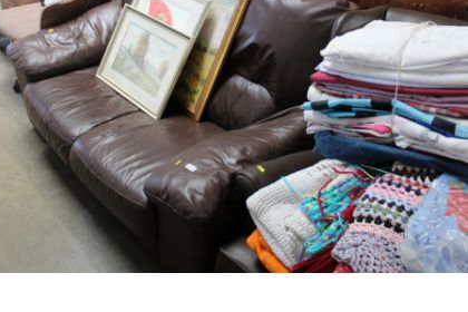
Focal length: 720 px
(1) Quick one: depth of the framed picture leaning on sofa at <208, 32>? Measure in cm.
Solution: 290.4 centimeters
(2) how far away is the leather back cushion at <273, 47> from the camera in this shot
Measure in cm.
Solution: 268.0 centimeters
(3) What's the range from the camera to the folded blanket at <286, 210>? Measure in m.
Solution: 2.098 meters
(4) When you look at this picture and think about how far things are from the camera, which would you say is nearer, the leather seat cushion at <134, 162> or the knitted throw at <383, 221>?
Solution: the knitted throw
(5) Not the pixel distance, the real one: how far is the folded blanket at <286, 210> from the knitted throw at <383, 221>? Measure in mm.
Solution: 282 millimeters
